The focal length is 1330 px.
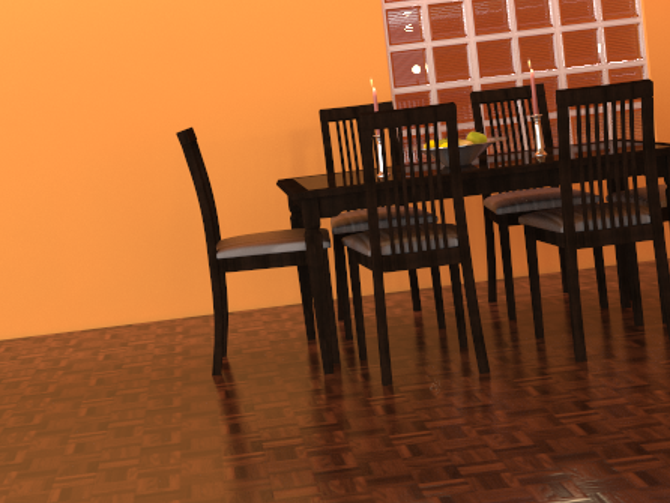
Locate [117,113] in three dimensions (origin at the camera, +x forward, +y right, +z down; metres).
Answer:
(5.39, -0.89, -0.56)

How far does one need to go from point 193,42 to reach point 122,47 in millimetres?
289

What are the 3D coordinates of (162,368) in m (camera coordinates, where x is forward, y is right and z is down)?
(4.52, -0.58, 0.40)

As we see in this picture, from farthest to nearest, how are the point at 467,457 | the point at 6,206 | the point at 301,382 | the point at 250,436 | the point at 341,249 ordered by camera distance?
1. the point at 6,206
2. the point at 341,249
3. the point at 301,382
4. the point at 250,436
5. the point at 467,457

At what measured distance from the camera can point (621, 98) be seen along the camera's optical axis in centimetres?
390

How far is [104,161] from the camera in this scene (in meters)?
5.40

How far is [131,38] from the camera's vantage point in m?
5.36

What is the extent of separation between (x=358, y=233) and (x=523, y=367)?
0.67 meters

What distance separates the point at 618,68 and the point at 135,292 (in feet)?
7.24

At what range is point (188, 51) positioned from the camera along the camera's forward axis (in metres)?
5.39

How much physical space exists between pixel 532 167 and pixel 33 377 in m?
1.85

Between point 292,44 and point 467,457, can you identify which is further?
point 292,44

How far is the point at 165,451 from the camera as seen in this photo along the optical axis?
3.47m

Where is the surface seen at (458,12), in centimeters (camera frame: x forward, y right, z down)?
(551, 51, -99)

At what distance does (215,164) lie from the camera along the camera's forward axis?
215 inches

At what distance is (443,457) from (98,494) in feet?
2.67

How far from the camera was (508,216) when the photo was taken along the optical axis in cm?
470

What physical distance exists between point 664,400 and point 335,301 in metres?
2.21

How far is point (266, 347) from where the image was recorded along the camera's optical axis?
15.4 feet

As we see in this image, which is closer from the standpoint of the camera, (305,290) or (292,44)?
(305,290)

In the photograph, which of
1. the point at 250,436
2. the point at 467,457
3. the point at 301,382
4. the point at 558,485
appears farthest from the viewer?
the point at 301,382

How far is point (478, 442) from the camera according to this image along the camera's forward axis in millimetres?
3271

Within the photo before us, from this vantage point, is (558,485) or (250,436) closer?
(558,485)
